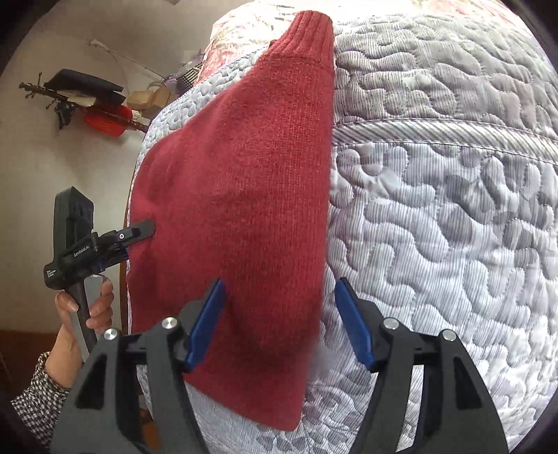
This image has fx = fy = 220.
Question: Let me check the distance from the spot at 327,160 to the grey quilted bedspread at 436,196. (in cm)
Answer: The grey quilted bedspread at 436,196 lies at a distance from the spot at 327,160 of about 7.0cm.

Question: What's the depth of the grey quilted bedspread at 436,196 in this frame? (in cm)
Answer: The grey quilted bedspread at 436,196 has a depth from the camera of 10.1cm.

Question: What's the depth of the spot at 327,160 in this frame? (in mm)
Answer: The spot at 327,160 has a depth from the camera of 121mm.

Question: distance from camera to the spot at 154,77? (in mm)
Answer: The camera sees the spot at 154,77 at a depth of 1600mm.

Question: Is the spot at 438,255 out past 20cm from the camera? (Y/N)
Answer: N

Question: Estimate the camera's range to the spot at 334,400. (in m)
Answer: From the viewpoint of this photo, the spot at 334,400 is 0.126m away.

